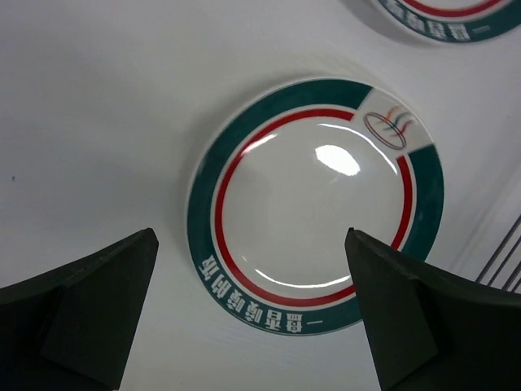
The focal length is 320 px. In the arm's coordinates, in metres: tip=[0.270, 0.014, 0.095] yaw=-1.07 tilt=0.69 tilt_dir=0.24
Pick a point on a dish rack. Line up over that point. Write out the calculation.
Dish rack: pixel (504, 253)
Where the gripper would land: (229, 196)
Offset right in the picture ≈ 0.260 m
Offset up in the picture ≈ -0.071 m
Picture right, in the arm's axes = (cos(yaw), sin(yaw)) = (cos(-1.07), sin(-1.07)) = (0.480, -0.877)
Picture up, in the arm's axes = (-sin(yaw), cos(yaw)) = (0.877, 0.480)
Move = offset right × picture right + offset up × picture up = 0.260 × (0.480, -0.877) + (-0.071) × (0.877, 0.480) = (0.063, -0.262) m
Target = tip + move = (0.270, 0.014) + (0.063, -0.262) = (0.333, -0.248) m
Distance to move = √(0.063² + (-0.262)²) = 0.269 m
Lined up before the move (within 0.02 m)? 0.269 ≥ 0.02, so no
